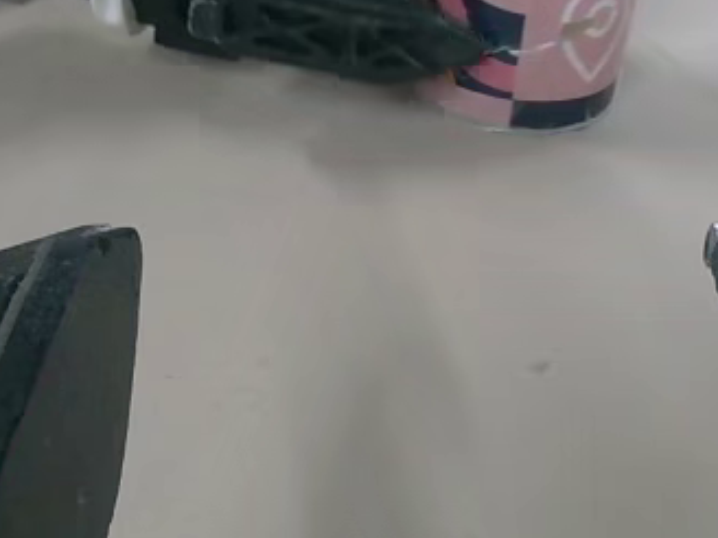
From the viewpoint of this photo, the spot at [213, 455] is 6.3in away.
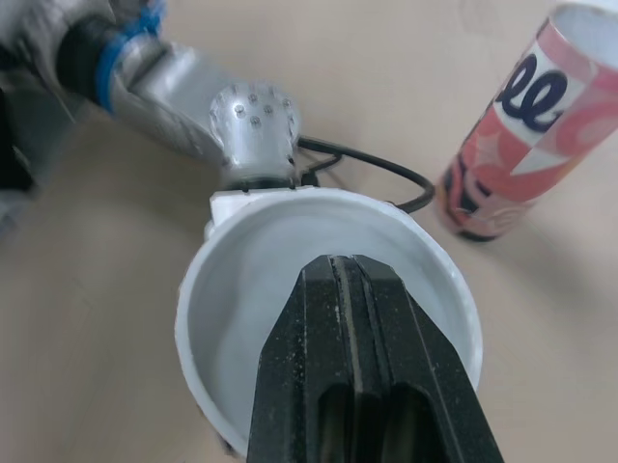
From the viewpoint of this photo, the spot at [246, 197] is 7.2in away.
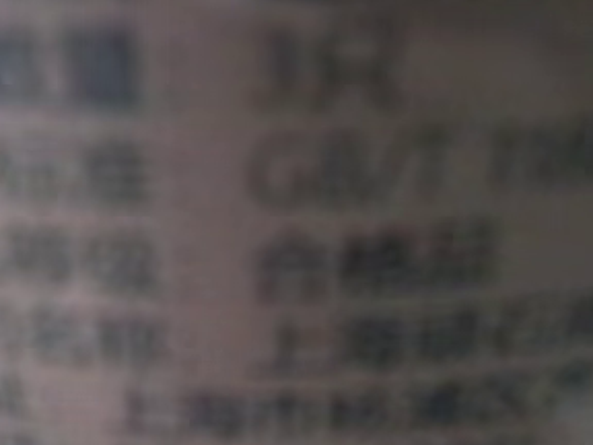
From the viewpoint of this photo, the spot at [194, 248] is 1.8in away.
